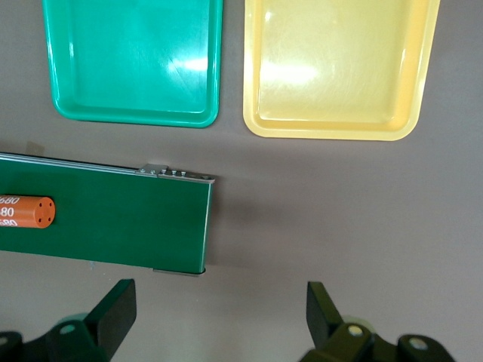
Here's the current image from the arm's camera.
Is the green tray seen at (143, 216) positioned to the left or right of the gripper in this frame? left
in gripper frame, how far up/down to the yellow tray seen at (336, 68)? 20.0 cm up
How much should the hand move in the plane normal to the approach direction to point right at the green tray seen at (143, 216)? 13.7 cm left, 2.4 cm down
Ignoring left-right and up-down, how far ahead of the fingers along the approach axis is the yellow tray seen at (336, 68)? 30.4 cm
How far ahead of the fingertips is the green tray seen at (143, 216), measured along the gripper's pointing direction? 27.6 cm
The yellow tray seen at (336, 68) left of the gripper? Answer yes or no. no
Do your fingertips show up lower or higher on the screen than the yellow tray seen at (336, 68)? lower
